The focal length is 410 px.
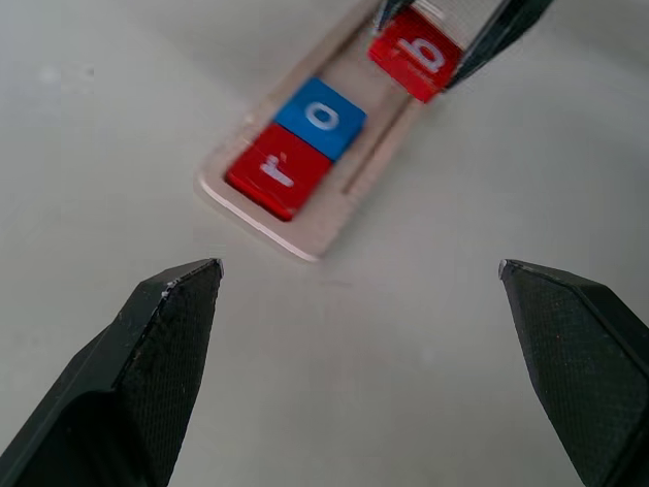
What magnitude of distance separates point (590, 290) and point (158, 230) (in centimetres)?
13.5

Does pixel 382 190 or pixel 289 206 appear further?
pixel 382 190

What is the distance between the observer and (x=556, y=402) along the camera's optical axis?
7.9 cm

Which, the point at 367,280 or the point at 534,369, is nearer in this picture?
the point at 534,369

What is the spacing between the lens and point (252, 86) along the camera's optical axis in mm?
184

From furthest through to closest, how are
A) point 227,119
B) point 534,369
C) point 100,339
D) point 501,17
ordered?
point 227,119 > point 501,17 > point 534,369 > point 100,339

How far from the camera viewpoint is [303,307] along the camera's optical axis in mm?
153

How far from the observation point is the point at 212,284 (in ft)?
0.317

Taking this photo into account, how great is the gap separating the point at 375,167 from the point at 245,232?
6.4 cm

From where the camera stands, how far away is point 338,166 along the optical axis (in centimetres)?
17.4

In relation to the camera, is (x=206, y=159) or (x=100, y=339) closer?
(x=100, y=339)

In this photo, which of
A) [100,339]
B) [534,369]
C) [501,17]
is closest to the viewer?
[100,339]

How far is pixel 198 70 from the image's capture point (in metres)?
0.179

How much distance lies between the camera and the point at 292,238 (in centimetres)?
15.7

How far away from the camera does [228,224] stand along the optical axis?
158 mm

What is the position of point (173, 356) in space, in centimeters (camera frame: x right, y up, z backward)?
(-2.7, -2.0, -7.2)

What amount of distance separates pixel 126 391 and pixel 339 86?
0.169 metres

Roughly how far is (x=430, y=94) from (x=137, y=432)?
0.142 metres

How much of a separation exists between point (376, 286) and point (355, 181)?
0.046 meters

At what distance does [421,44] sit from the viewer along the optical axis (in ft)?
0.502

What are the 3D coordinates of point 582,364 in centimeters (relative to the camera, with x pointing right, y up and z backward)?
(4.5, -2.1, -7.1)

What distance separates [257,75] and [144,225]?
0.087 metres

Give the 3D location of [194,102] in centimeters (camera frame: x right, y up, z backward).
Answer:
(-5.6, 6.1, -17.4)
